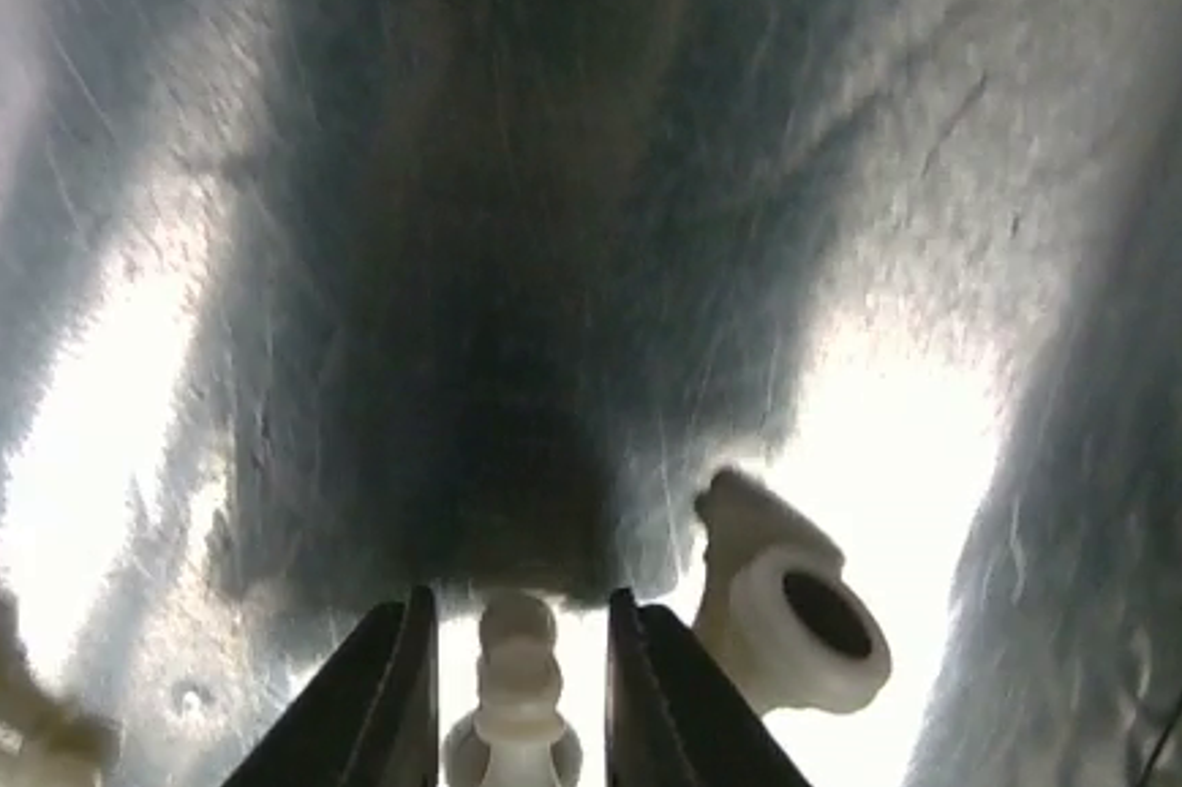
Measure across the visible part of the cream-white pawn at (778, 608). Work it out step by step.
True size ≈ 2.3 cm
Edges: (697, 499), (854, 708)
Size in pixels = √((854 − 697)² + (708 − 499)²) = 261 px
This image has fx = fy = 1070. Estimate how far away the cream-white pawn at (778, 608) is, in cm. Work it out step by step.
Depth = focal length × true size / size in pixels = 1070 × 2.3 / 261 = 9.4 cm
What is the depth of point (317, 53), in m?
0.09
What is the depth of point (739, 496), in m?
0.10
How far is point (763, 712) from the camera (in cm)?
9.7
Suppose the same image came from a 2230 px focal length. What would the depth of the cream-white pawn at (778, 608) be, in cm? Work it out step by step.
Depth = focal length × true size / size in pixels = 2230 × 2.3 / 261 = 19.7 cm
